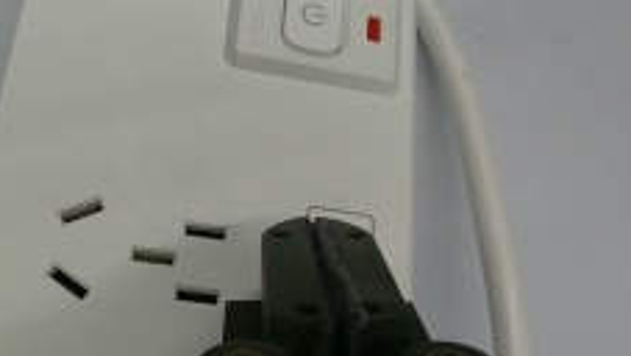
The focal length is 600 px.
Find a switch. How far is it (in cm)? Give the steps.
Pixel: (312, 15)
Edge pixels: (284, 16), (343, 16)
Size in pixels = 343 - 284 = 59 px
Real size ~ 1.3 cm
Distance from the camera = focal length * real size / size in pixels = 600 * 1.3 / 59 = 13.2 cm
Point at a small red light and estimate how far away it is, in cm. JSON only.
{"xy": [376, 26], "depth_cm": 13.4}
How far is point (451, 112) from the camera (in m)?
0.15
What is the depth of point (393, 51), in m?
0.13
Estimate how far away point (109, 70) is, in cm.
12.1
